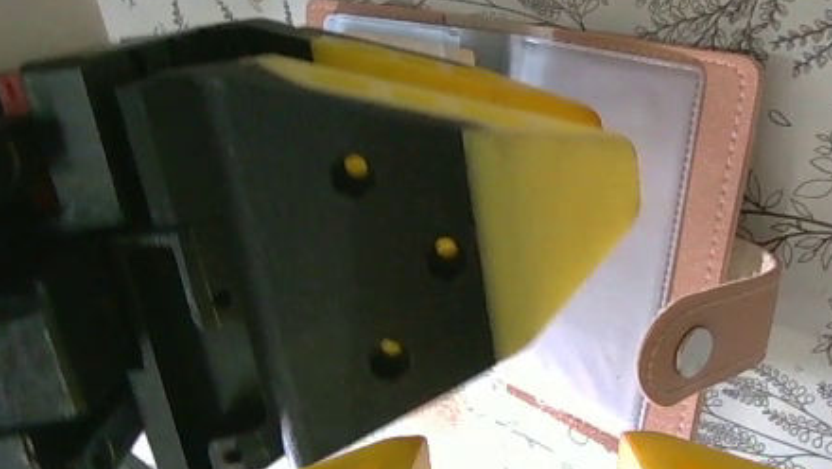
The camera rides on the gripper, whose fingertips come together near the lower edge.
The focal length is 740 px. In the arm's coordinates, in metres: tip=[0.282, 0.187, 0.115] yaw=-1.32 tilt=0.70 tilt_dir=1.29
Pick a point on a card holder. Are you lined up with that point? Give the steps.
Card holder: pixel (672, 318)
Where the gripper would land, going straight down: (678, 360)
Gap right in the image ≈ -0.001 m
Gap up in the image ≈ 0.008 m
Image right, in the arm's axes = (cos(yaw), sin(yaw)) = (cos(-1.32), sin(-1.32)) = (0.248, -0.969)
Image up, in the arm's axes = (-sin(yaw), cos(yaw)) = (0.969, 0.248)
Move = gap right × image right + gap up × image up = -0.001 × (0.248, -0.969) + 0.008 × (0.969, 0.248) = (0.008, 0.003) m
Goal = tip + move = (0.282, 0.187) + (0.008, 0.003) = (0.290, 0.190) m
Distance to move = √(0.008² + 0.003²) = 0.009 m
Lined up (within 0.02 m)? 0.009 < 0.02, so yes
